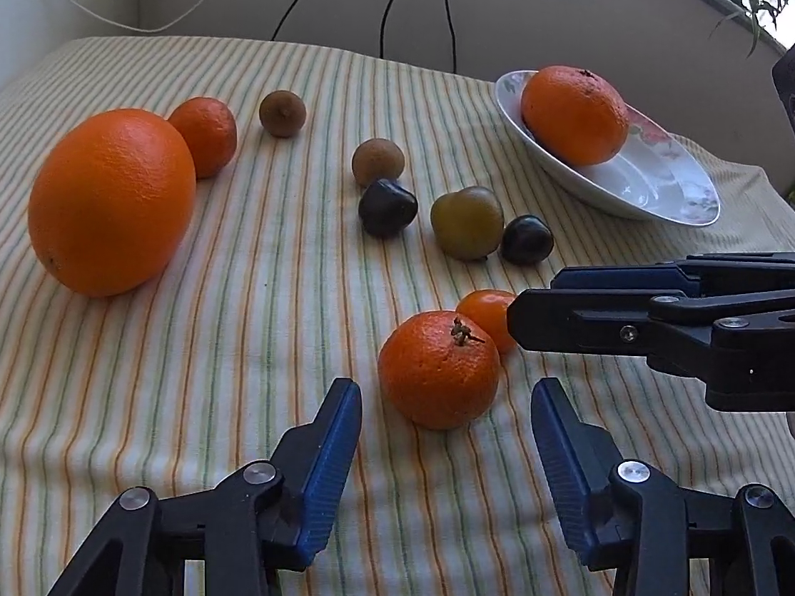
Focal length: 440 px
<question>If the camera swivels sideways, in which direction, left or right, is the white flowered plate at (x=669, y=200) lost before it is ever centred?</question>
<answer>Left</answer>
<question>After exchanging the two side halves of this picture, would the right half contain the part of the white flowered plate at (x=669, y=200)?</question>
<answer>No</answer>
